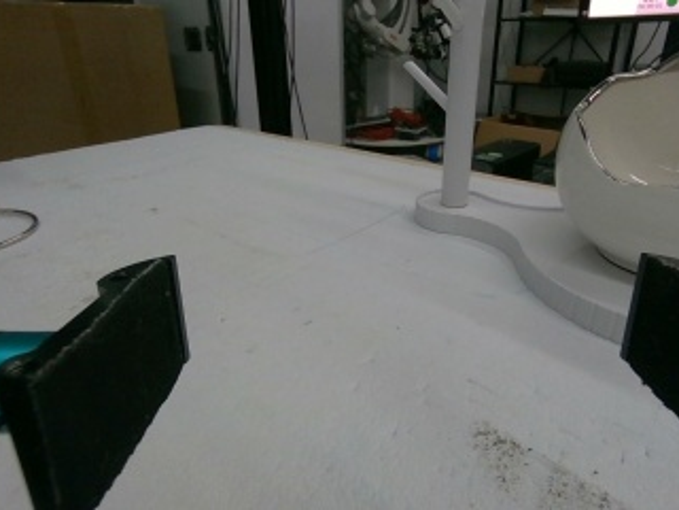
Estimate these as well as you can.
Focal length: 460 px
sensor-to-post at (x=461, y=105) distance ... 31 cm
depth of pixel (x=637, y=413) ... 17 cm
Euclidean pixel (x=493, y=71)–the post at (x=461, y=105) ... 306 cm
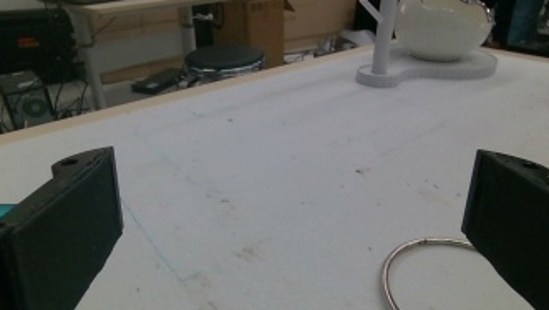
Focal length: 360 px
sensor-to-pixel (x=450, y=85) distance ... 50 cm
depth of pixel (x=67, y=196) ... 6 cm
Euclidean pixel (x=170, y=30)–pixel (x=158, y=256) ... 206 cm
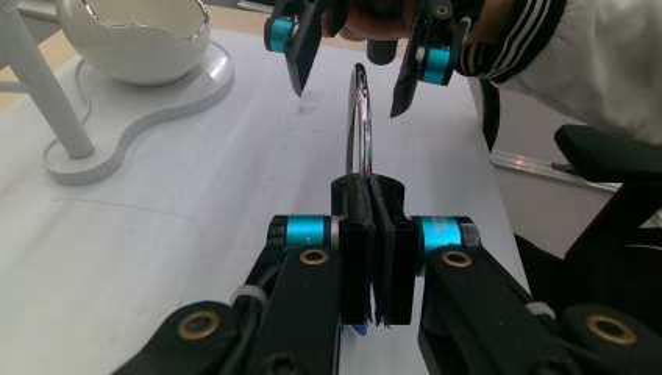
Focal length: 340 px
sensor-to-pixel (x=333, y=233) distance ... 8 cm
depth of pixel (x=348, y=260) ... 8 cm
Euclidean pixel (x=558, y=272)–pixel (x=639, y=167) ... 16 cm
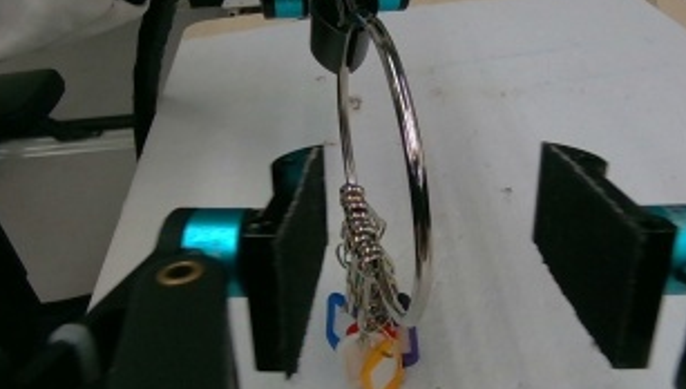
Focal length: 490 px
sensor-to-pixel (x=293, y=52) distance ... 49 cm
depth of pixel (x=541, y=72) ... 41 cm
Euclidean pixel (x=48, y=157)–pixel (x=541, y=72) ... 177 cm
